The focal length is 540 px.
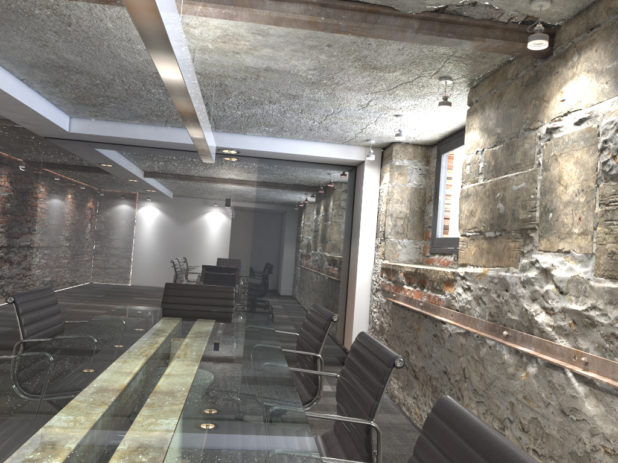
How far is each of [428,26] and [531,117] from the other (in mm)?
622

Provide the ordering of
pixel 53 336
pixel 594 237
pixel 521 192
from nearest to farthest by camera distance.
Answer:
pixel 594 237, pixel 521 192, pixel 53 336

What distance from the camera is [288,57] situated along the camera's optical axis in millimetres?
2862

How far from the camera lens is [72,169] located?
202 inches

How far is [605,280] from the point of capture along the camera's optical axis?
1833 mm

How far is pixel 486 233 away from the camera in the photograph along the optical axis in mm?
2747

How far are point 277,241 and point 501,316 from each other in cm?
307

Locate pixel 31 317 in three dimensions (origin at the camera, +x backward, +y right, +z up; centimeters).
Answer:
(-244, -126, -39)

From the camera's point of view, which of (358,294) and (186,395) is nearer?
(186,395)

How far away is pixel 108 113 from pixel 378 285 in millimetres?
2756

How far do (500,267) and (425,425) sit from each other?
1.59m

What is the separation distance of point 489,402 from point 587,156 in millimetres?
1280

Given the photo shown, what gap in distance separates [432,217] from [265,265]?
67.4 inches

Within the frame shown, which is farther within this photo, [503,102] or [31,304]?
[503,102]

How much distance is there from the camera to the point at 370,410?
1.58m

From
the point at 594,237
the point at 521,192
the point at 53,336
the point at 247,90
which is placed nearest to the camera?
the point at 594,237

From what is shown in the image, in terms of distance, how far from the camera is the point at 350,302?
5.20 meters

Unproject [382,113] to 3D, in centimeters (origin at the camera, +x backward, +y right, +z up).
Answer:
(-385, 53, 85)

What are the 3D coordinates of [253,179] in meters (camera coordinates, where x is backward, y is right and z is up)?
(-5.34, -0.56, 0.52)

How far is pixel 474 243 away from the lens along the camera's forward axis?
291 cm

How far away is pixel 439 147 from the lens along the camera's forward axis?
4.60 meters

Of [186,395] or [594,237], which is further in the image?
[594,237]

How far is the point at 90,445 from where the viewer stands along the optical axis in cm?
107
